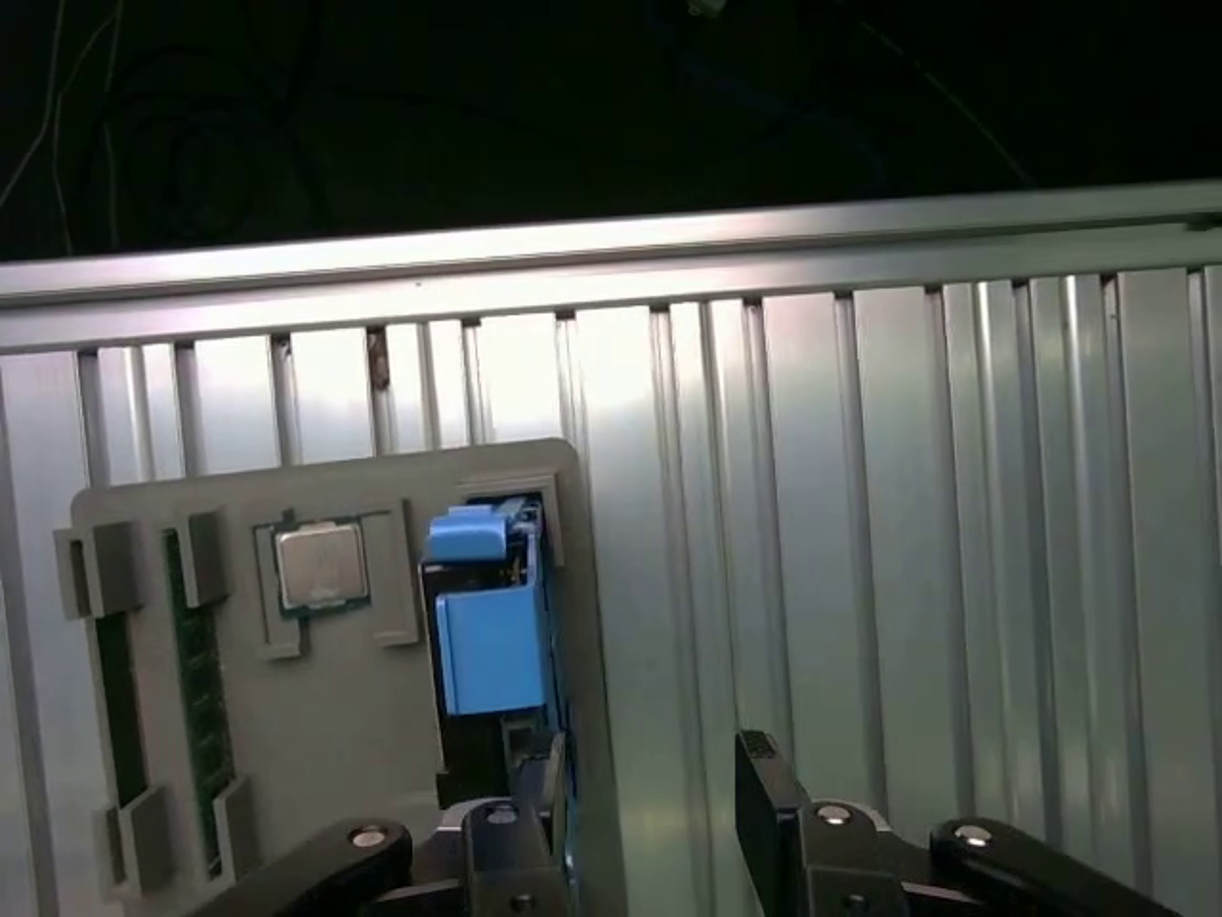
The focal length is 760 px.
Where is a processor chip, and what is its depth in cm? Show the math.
Location: (319, 562)
Edge pixels: (277, 571), (364, 560)
Size in the image = sqrt((364 - 277)^2 + (571 - 560)^2) = 88 px
Actual size ≈ 3.3 cm
Depth = focal length * actual size / size in the image = 760 * 3.3 / 88 = 28.5 cm
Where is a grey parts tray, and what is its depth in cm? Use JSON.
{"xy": [346, 767], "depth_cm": 31.1}
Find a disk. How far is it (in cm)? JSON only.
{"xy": [493, 640], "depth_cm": 16.0}
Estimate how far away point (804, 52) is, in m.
1.16
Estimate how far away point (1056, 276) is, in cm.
32.8
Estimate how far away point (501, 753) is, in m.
0.17
